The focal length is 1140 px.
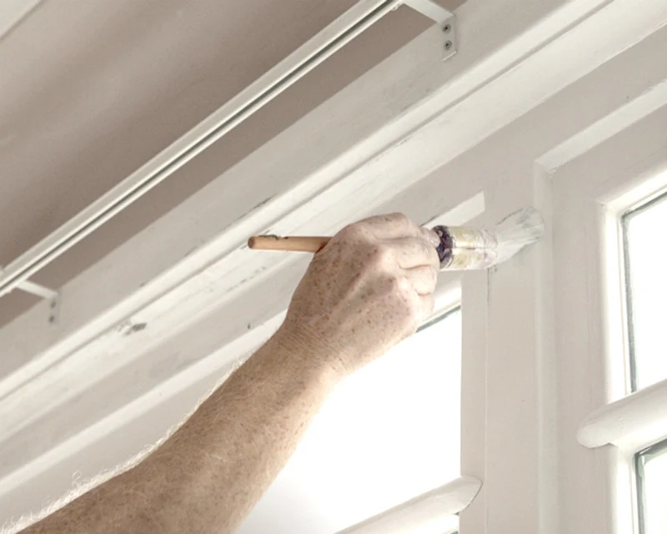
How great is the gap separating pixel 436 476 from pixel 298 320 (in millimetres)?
414

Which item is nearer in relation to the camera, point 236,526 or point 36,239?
point 236,526

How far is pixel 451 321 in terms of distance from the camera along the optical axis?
1.33 m

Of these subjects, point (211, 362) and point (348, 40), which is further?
point (211, 362)

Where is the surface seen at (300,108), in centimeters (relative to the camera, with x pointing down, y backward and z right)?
(-22, -158, -5)

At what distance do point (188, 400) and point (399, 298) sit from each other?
66cm

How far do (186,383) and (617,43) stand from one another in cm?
78

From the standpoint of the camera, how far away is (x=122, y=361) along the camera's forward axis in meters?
1.74

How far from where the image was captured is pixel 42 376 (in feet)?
5.91

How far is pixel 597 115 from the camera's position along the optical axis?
46.4 inches

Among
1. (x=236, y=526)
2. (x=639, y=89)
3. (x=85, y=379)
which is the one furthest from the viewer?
(x=85, y=379)

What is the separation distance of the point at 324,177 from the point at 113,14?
39cm

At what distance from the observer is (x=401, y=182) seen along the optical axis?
1415mm

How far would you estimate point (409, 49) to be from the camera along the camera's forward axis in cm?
139

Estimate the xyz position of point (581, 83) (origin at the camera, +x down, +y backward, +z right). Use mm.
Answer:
(-197, -1229, 267)

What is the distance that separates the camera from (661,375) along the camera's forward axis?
1.05 m

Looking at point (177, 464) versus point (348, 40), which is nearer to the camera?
point (177, 464)

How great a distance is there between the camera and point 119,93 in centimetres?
165

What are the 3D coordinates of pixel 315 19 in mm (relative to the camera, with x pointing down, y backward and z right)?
(-330, -1521, -24)

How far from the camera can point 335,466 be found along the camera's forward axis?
147 cm

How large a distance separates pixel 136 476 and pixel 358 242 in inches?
11.3

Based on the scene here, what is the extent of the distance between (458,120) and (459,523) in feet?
1.56

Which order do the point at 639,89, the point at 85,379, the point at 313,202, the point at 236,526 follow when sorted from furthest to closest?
the point at 85,379
the point at 313,202
the point at 639,89
the point at 236,526
